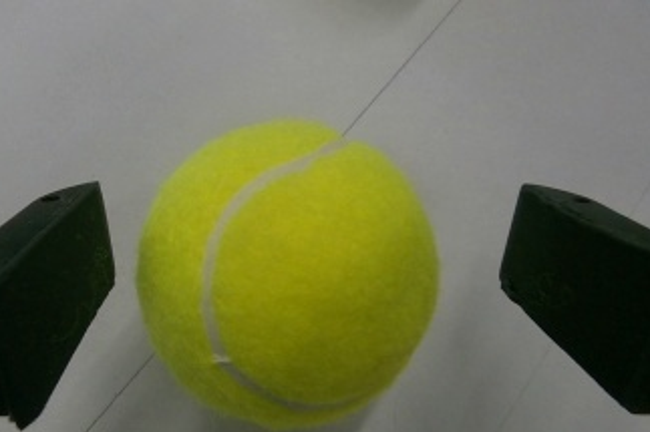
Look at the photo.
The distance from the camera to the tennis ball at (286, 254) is 7 centimetres.
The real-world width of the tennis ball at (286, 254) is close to 6 centimetres.
